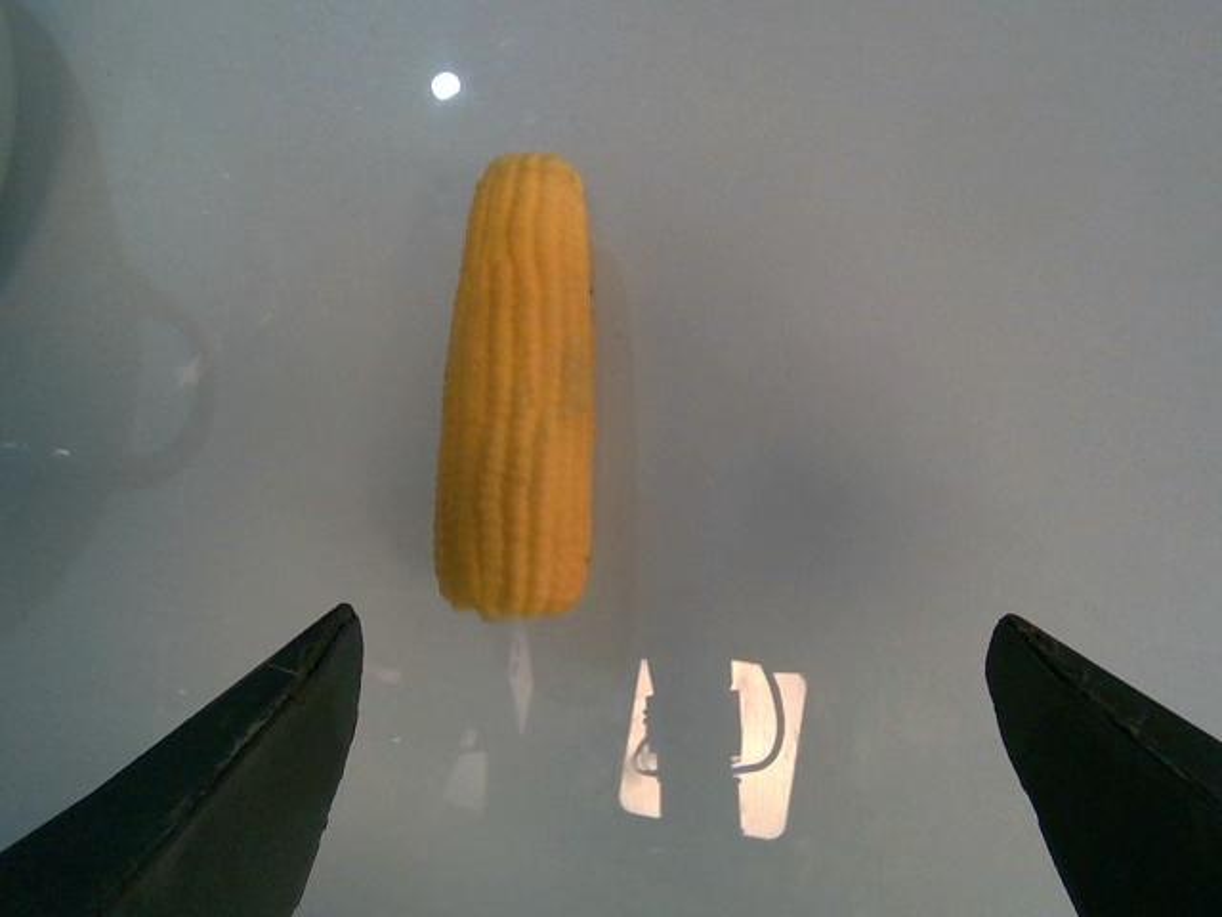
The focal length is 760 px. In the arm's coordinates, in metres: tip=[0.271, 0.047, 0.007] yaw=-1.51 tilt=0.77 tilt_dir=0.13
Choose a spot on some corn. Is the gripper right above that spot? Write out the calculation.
Corn: at (518, 383)
Going straight down, the gripper lands at: (662, 647)
Gap right in the picture ~ -0.043 m
Gap up in the picture ~ 0.077 m
Picture right, in the arm's axes = (cos(yaw), sin(yaw)) = (cos(-1.51), sin(-1.51)) = (0.061, -0.998)
Picture up, in the arm's axes = (-sin(yaw), cos(yaw)) = (0.998, 0.061)
Move = gap right * picture right + gap up * picture up = -0.043 * (0.061, -0.998) + 0.077 * (0.998, 0.061) = (0.074, 0.048) m
New position = tip + move = (0.271, 0.047) + (0.074, 0.048) = (0.345, 0.095) m
Distance to move = sqrt(0.074**2 + 0.048**2) = 0.088 m
Lined up (within 0.02 m)? 0.088 >= 0.02, so no
